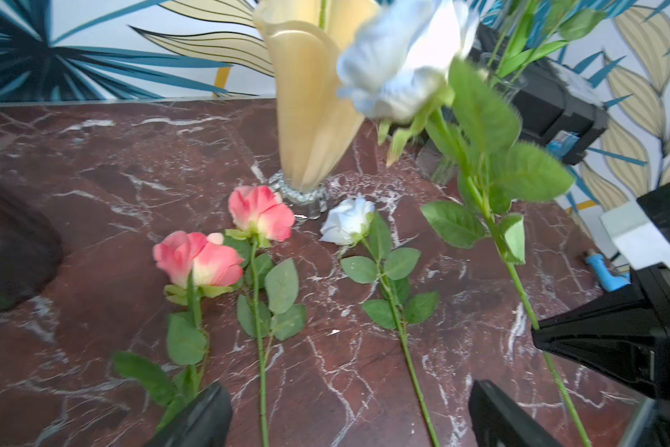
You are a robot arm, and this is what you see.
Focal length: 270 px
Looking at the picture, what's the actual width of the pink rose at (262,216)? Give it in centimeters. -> 5.5 cm
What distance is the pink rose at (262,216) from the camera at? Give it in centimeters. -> 32.7 cm
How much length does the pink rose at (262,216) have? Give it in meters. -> 0.080 m
